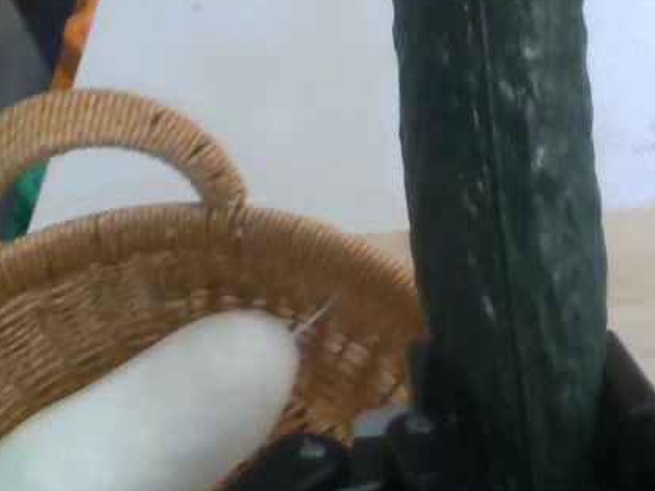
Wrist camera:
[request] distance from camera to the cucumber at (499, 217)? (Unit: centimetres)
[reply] 14.6
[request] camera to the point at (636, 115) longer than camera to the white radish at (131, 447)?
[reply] yep
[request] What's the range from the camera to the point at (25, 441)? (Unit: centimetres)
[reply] 32.9
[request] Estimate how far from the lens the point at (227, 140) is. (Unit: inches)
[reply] 19.3
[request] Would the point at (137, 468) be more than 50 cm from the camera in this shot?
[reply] nope
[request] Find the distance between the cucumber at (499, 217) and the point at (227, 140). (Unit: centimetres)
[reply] 35.7
